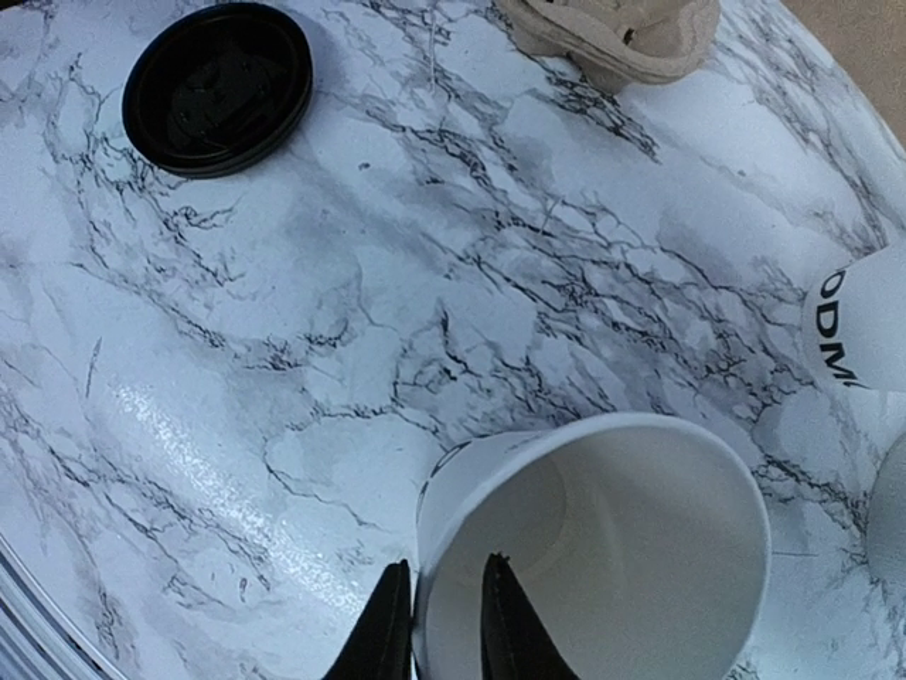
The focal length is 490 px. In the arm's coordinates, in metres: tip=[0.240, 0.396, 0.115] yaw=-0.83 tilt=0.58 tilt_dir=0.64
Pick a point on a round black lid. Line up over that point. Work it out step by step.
Round black lid: pixel (218, 91)
Going straight down, the gripper lands at: (429, 495)
Offset right in the picture ~ -0.100 m
Offset up in the picture ~ 0.182 m
Picture right, in the arm's axes = (cos(yaw), sin(yaw)) = (cos(-0.83), sin(-0.83)) = (0.675, -0.738)
Picture up, in the arm's axes = (-sin(yaw), cos(yaw)) = (0.738, 0.675)
Move = offset right * picture right + offset up * picture up = -0.100 * (0.675, -0.738) + 0.182 * (0.738, 0.675) = (0.067, 0.197) m
Goal = tip + move = (0.240, 0.396) + (0.067, 0.197) = (0.307, 0.593) m
Length of the move = sqrt(0.067**2 + 0.197**2) = 0.208 m
Lined up already (within 0.02 m)? 0.208 >= 0.02, so no
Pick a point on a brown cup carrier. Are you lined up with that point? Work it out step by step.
Brown cup carrier: pixel (646, 41)
Going straight down, the gripper lands at: (429, 495)
Offset right in the picture ~ 0.106 m
Offset up in the picture ~ 0.205 m
Picture right, in the arm's axes = (cos(yaw), sin(yaw)) = (cos(-0.83), sin(-0.83)) = (0.675, -0.738)
Picture up, in the arm's axes = (-sin(yaw), cos(yaw)) = (0.738, 0.675)
Move = offset right * picture right + offset up * picture up = 0.106 * (0.675, -0.738) + 0.205 * (0.738, 0.675) = (0.223, 0.060) m
Goal = tip + move = (0.240, 0.396) + (0.223, 0.060) = (0.463, 0.456) m
Length of the move = sqrt(0.223**2 + 0.060**2) = 0.231 m
Lined up (within 0.02 m)? 0.231 >= 0.02, so no
